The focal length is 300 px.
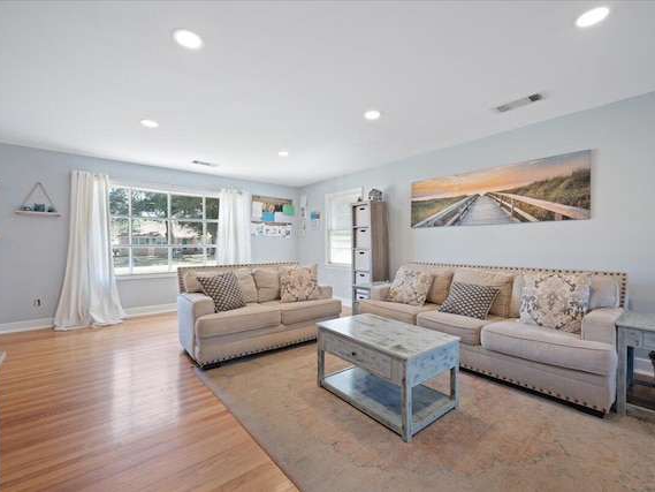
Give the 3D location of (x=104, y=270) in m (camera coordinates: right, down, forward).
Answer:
(-3.28, 0.36, 4.65)

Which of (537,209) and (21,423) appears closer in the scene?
(21,423)

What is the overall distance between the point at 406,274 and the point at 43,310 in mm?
4938

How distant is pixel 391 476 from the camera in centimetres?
150

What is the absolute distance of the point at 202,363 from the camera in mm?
2814

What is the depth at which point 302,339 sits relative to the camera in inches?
133

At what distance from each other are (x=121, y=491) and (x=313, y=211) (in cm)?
527

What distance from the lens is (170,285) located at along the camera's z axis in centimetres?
532

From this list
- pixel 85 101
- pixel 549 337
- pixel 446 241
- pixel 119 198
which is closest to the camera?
pixel 549 337

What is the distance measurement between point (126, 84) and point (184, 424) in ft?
8.59

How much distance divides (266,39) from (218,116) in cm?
137

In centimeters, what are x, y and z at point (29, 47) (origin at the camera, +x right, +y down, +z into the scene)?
(-196, -131, 210)

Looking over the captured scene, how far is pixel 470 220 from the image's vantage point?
3.70 meters

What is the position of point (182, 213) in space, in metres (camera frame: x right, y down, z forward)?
(-2.56, -0.58, 5.52)

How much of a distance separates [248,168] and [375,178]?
217 cm

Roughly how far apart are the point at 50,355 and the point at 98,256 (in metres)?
1.70

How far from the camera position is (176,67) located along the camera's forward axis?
2.28 meters

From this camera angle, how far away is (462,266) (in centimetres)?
350

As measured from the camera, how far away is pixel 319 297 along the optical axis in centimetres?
373

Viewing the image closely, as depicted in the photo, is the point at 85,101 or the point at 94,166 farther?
the point at 94,166

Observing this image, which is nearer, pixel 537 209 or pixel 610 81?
pixel 610 81

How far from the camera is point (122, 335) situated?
3932mm

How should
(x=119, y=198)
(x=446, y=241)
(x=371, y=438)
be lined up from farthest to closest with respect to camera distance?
(x=119, y=198), (x=446, y=241), (x=371, y=438)
